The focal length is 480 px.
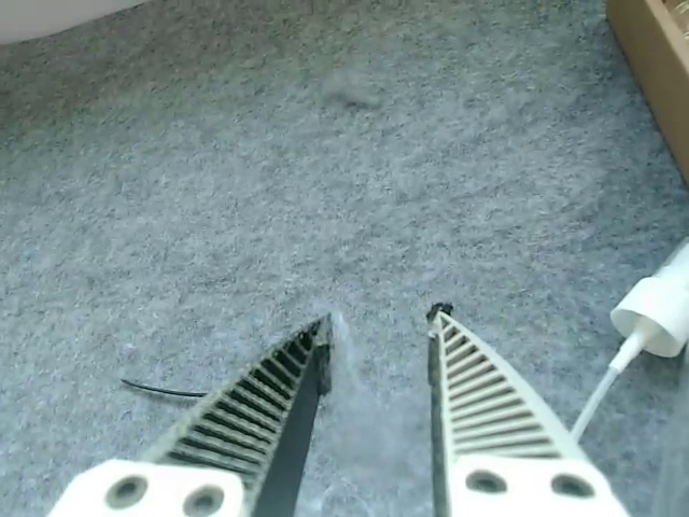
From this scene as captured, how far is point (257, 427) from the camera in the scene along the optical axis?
96 mm

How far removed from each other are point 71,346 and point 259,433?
8.47 inches

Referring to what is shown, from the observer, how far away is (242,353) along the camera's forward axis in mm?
227

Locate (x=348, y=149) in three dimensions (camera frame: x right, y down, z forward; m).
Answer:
(0.002, -0.060, 0.266)

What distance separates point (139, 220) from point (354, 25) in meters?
0.184

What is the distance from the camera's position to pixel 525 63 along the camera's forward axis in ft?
0.834

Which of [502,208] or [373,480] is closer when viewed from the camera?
[373,480]

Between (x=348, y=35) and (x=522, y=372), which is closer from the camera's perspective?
(x=522, y=372)

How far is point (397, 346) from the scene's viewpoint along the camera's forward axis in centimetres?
20.4

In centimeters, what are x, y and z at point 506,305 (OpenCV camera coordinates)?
(6.6, 1.9, 19.7)

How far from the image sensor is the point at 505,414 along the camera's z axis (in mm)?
91

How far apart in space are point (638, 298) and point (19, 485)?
0.925ft

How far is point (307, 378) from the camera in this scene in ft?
0.387

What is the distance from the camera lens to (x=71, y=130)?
0.367 meters

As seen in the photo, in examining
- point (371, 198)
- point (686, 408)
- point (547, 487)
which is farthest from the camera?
point (371, 198)

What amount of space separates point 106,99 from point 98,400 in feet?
0.785

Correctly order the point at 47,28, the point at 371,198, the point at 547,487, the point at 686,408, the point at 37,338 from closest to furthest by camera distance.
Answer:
the point at 547,487 → the point at 686,408 → the point at 371,198 → the point at 37,338 → the point at 47,28

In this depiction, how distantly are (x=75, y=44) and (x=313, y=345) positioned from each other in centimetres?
43.8

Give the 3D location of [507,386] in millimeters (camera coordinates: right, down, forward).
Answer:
(33, 26, 98)

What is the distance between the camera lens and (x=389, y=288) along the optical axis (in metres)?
0.218

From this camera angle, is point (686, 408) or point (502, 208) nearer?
point (686, 408)

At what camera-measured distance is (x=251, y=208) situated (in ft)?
0.883

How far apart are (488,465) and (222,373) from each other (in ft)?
0.563
